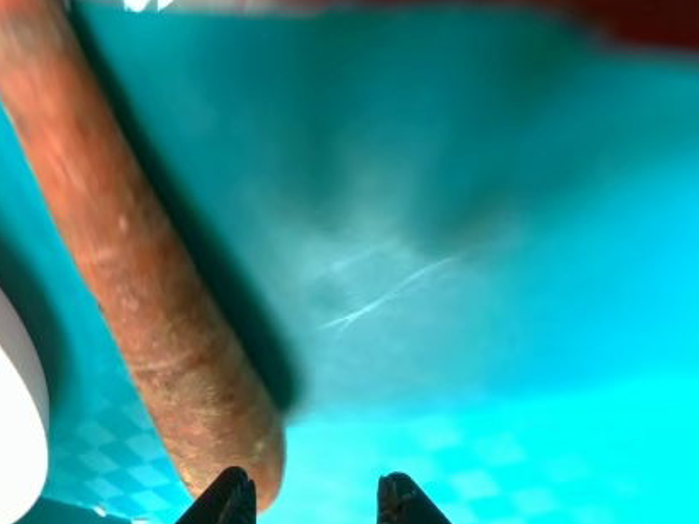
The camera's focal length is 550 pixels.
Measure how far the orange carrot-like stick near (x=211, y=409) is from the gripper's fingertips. Looks like 34 millimetres.
